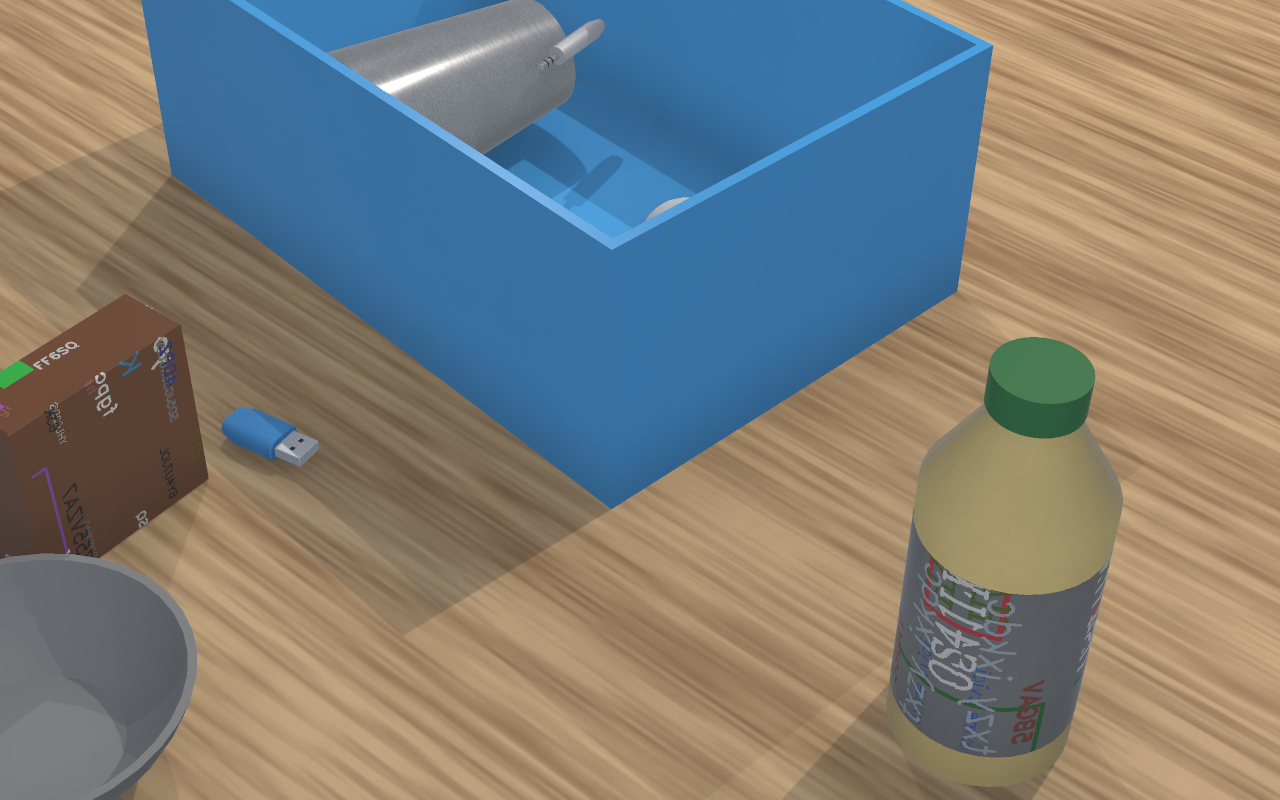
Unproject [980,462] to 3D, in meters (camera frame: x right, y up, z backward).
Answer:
(0.099, -0.018, -0.567)

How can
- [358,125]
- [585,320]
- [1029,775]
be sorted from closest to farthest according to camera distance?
[1029,775]
[585,320]
[358,125]

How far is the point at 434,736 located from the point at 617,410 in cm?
13.5

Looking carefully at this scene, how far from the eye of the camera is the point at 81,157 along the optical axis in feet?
2.967

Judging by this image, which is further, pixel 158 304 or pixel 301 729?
pixel 158 304

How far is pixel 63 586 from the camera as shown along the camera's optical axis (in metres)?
0.660

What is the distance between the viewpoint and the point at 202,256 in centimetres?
84.7

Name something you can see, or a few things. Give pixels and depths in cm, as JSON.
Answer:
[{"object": "plug", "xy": [268, 436], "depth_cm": 74.4}]

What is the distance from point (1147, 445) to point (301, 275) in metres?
0.359

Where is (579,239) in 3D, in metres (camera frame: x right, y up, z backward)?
(-0.021, 0.055, -0.663)

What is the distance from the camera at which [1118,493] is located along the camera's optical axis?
22.89 inches

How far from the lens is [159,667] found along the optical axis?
0.644m

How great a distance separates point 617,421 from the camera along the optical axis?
2.309 ft

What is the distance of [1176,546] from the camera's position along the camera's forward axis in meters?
0.718

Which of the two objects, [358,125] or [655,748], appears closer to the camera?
[655,748]

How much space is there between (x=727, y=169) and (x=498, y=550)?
262mm

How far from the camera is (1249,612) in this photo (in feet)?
2.273

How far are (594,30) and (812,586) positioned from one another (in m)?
0.308
